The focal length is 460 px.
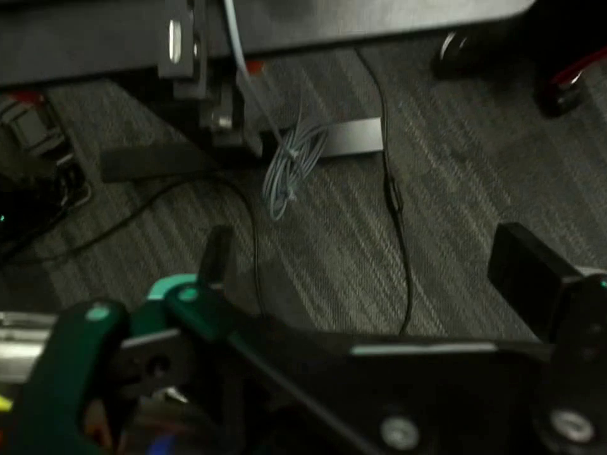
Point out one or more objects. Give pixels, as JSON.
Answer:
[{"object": "floor", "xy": [335, 253]}]

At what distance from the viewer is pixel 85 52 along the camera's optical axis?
0.983 ft

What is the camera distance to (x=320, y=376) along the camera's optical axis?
7.7cm

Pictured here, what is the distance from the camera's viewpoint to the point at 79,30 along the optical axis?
300 millimetres

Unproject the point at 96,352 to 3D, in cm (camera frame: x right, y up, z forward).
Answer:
(-4.0, -2.4, 8.9)

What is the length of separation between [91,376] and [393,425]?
5.4 cm

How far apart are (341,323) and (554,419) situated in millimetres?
942

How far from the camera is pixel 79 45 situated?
0.299 meters

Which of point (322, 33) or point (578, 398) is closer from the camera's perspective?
point (578, 398)

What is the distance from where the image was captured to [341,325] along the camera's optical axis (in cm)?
99.0

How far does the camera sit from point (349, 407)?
0.070 metres

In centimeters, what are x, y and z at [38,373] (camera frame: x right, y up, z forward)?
(-4.8, -2.7, 8.4)

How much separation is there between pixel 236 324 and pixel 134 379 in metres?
0.026

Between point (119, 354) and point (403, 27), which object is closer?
point (119, 354)

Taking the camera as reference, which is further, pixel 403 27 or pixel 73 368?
pixel 403 27

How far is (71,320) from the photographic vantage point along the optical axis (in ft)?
0.324

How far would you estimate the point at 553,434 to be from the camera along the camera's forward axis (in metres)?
0.065

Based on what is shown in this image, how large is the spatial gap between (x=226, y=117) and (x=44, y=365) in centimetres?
24.6
